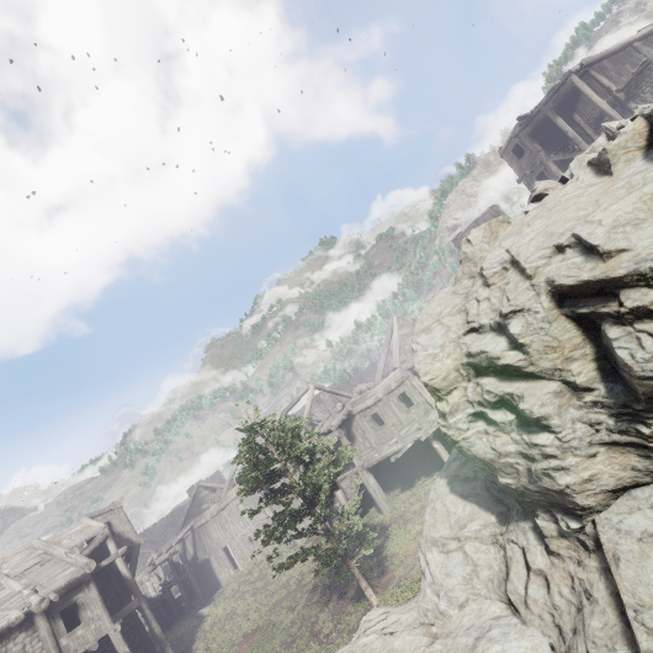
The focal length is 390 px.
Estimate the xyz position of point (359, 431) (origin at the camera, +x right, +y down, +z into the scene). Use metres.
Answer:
(2.06, 6.53, 24.64)

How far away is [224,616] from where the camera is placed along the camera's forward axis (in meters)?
25.3

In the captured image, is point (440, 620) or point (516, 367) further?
point (440, 620)

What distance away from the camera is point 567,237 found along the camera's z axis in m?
5.09

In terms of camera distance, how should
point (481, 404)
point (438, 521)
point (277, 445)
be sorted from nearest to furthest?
point (481, 404)
point (438, 521)
point (277, 445)

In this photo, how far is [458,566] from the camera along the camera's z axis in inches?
308

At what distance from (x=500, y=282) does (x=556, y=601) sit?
15.7 ft

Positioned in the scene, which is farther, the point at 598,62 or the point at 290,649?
the point at 598,62

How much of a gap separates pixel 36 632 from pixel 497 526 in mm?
20990

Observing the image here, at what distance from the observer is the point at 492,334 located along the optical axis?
629cm

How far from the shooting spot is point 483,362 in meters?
6.31

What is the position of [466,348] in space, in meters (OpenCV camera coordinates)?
(2.41, 0.37, 6.75)

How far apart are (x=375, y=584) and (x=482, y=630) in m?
9.68

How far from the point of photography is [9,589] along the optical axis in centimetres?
1927

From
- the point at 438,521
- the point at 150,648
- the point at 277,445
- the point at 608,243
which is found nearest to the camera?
the point at 608,243

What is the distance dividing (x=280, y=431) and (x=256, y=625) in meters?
12.7

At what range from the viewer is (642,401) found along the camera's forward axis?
4.47 metres

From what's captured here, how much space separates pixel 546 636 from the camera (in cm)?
575

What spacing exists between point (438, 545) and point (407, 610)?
6.22 feet

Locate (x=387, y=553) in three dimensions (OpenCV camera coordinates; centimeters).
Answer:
(250, 924, 1627)

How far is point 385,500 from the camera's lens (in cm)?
2158

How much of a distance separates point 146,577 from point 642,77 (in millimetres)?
54370

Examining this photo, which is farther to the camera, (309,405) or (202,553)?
(202,553)
